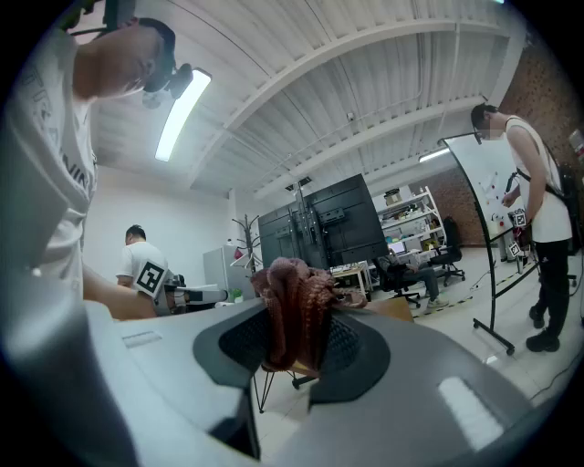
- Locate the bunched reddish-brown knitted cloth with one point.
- (294,316)
